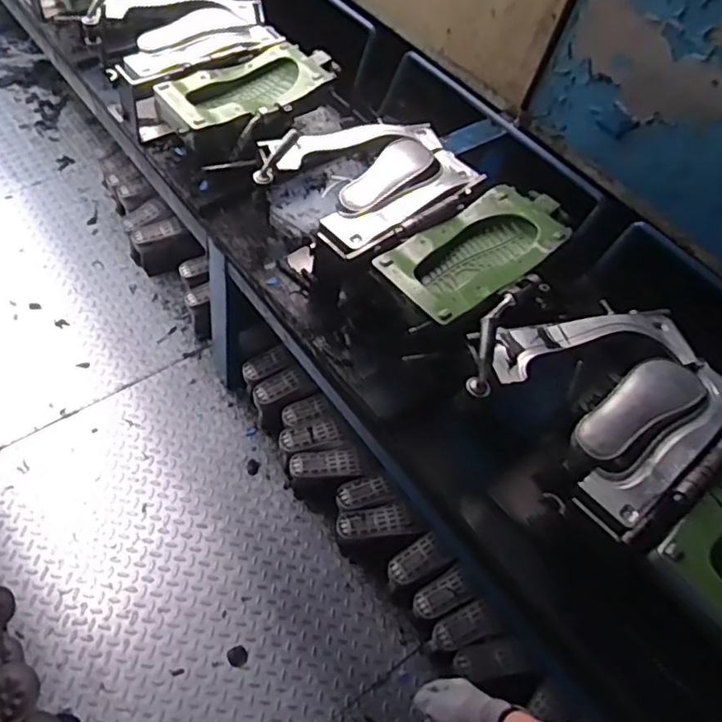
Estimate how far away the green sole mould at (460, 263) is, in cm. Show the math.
Edge pixels: (404, 296), (558, 203)
Actual size ~ 32.4 cm
Size in pixels = sqrt((558 - 404)**2 + (296 - 203)**2) = 180 px
Focal length ~ 610 px
Distance from the camera = focal length * actual size / size in pixels = 610 * 32.4 / 180 = 109.8 cm
